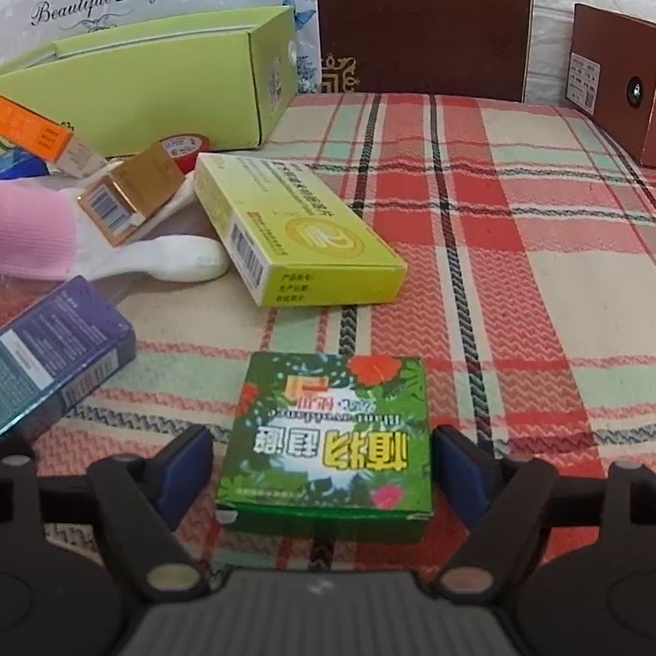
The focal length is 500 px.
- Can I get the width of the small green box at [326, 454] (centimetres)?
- around 5.3 centimeters
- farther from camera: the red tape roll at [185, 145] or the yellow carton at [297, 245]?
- the red tape roll
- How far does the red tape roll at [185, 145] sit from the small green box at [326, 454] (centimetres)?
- around 27.3 centimeters
